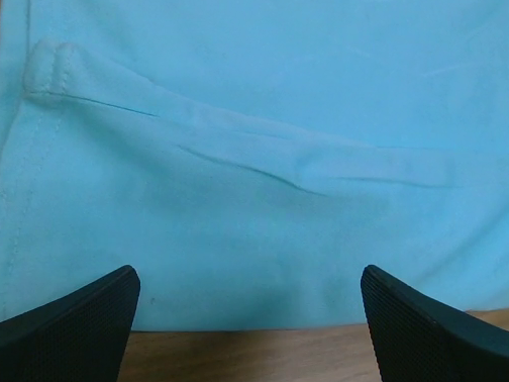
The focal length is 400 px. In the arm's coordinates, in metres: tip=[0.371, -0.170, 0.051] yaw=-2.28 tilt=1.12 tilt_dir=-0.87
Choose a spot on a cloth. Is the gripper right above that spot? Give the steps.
Cloth: pixel (248, 140)
Spot straight below the gripper: (225, 282)
Error right in the image ~ 0.010 m
Error up in the image ~ 0.072 m
Image right, in the arm's axes = (cos(yaw), sin(yaw)) = (cos(-2.28), sin(-2.28)) = (-0.651, -0.759)
Image up, in the arm's axes = (-sin(yaw), cos(yaw)) = (0.759, -0.651)
Move = error right * image right + error up * image up = 0.010 * (-0.651, -0.759) + 0.072 * (0.759, -0.651) = (0.048, -0.054) m
Target = tip + move = (0.371, -0.170) + (0.048, -0.054) = (0.419, -0.224) m
Distance to move = sqrt(0.048**2 + (-0.054)**2) = 0.072 m
Lined up (within 0.02 m)? 0.072 >= 0.02, so no
